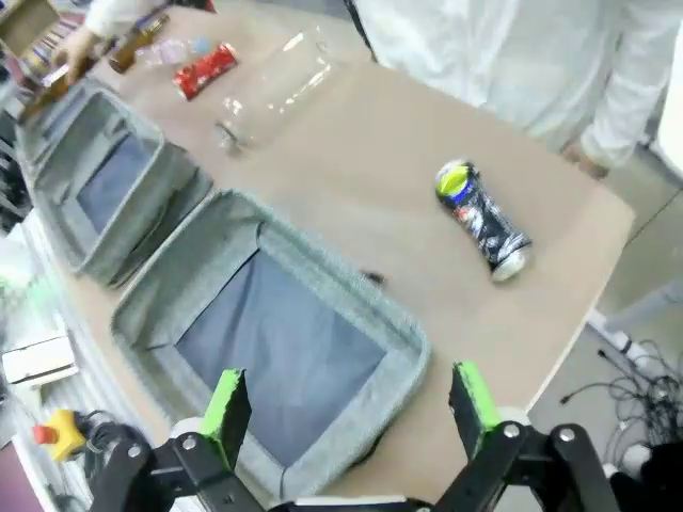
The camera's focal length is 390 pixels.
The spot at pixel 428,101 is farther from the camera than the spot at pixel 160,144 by 77 mm.
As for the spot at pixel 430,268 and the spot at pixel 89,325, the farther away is the spot at pixel 89,325.
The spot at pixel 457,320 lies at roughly 387 mm from the camera.
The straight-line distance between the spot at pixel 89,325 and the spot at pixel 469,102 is 652 mm.
